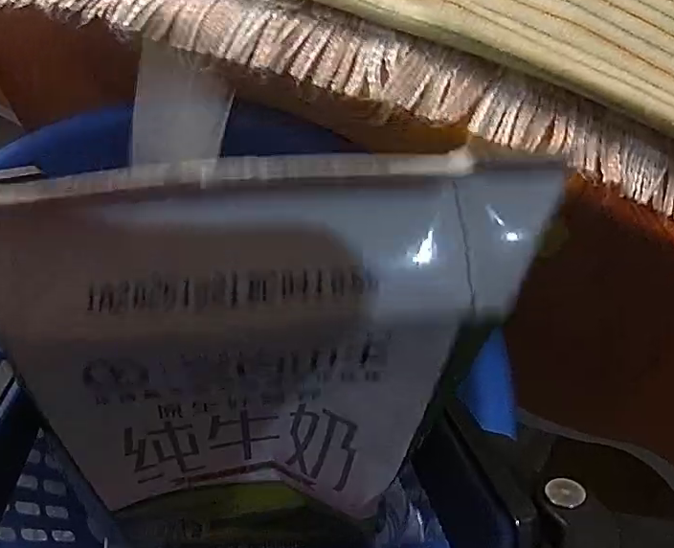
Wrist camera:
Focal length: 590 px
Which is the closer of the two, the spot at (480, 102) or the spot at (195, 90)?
The spot at (480, 102), it seems.
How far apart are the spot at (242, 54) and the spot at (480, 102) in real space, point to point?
The distance is about 6.9 cm.
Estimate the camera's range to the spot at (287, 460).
Around 9.6 cm.
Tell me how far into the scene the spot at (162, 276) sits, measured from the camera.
Around 6.9 cm.
